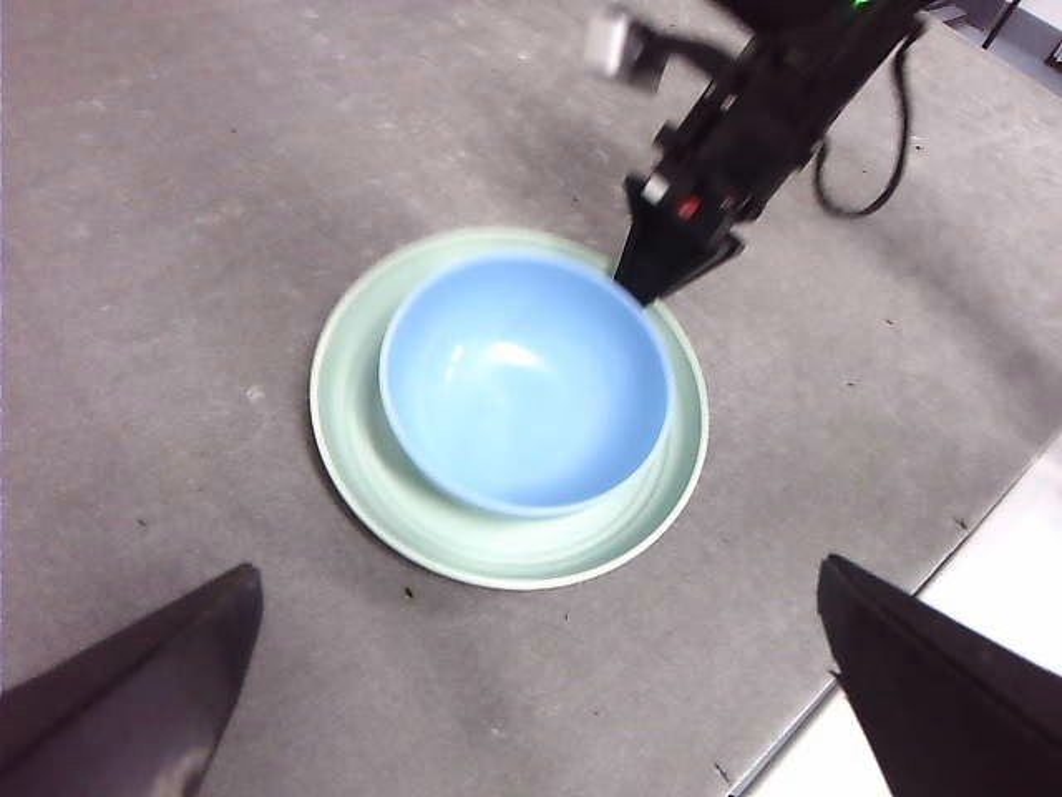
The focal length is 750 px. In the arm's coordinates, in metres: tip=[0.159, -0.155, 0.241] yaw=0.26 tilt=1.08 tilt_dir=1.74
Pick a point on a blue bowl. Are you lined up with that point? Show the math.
Blue bowl: pixel (525, 369)
Where the gripper would land, going straight down: below the image
Error right in the image ≈ 0.023 m
Error up in the image ≈ 0.238 m
Image right, in the arm's axes = (cos(yaw), sin(yaw)) = (cos(0.26), sin(0.26)) = (0.966, 0.257)
Image up, in the arm's axes = (-sin(yaw), cos(yaw)) = (-0.257, 0.966)
Move = error right * image right + error up * image up = 0.023 * (0.966, 0.257) + 0.238 * (-0.257, 0.966) = (-0.039, 0.236) m
Target = tip + move = (0.159, -0.155) + (-0.039, 0.236) = (0.120, 0.081) m
Distance to move = sqrt((-0.039)^2 + 0.236^2) = 0.239 m
Lined up (within 0.02 m)? 0.239 >= 0.02, so no
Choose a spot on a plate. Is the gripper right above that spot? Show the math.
Plate: pixel (458, 540)
Where the gripper would land, going straight down: below the image
Error right in the image ≈ -0.006 m
Error up in the image ≈ 0.130 m
Image right, in the arm's axes = (cos(yaw), sin(yaw)) = (cos(0.26), sin(0.26)) = (0.966, 0.257)
Image up, in the arm's axes = (-sin(yaw), cos(yaw)) = (-0.257, 0.966)
Move = error right * image right + error up * image up = -0.006 * (0.966, 0.257) + 0.130 * (-0.257, 0.966) = (-0.039, 0.124) m
Target = tip + move = (0.159, -0.155) + (-0.039, 0.124) = (0.120, -0.031) m
Distance to move = sqrt((-0.039)^2 + 0.124^2) = 0.130 m
Lined up (within 0.02 m)? 0.130 >= 0.02, so no
